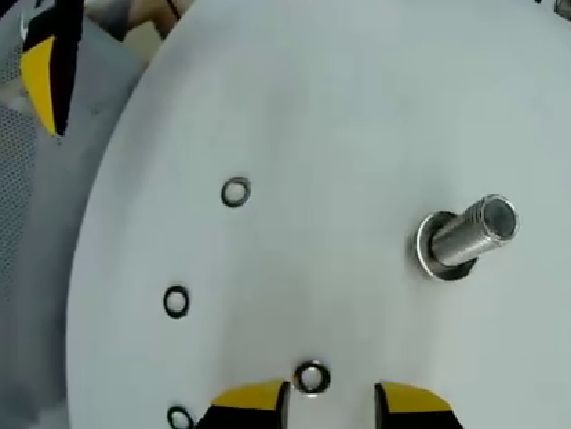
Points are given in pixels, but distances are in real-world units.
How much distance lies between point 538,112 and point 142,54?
361 millimetres

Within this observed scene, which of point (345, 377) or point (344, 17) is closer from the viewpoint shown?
point (345, 377)

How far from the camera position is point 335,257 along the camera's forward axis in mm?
150

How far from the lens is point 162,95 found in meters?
0.211

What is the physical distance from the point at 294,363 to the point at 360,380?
0.116 feet

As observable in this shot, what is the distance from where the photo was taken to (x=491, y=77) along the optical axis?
0.181 metres

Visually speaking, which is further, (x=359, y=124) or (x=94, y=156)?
(x=94, y=156)

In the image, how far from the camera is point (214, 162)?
0.592ft

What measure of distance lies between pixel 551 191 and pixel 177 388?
27.9cm

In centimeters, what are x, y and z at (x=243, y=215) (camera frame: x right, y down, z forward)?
(-2.4, 0.0, 16.5)

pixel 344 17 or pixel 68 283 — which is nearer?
pixel 68 283

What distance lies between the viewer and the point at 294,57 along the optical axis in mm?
204

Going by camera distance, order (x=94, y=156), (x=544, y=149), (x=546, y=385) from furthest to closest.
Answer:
(x=94, y=156) > (x=544, y=149) > (x=546, y=385)

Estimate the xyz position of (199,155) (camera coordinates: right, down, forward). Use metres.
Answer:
(-0.057, -0.040, 0.184)

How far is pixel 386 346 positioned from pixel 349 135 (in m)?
0.124

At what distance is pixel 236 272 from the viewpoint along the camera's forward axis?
0.509 feet

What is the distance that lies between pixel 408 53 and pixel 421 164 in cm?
10.8

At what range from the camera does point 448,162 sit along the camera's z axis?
0.160 meters

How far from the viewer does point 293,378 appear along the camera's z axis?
13.3cm

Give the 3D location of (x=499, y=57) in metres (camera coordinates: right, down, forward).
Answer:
(0.189, -0.158, 0.189)

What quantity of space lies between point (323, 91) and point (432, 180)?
0.305 ft

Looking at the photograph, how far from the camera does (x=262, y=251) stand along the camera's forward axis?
157 millimetres

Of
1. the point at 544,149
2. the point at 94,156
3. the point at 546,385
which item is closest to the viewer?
the point at 546,385
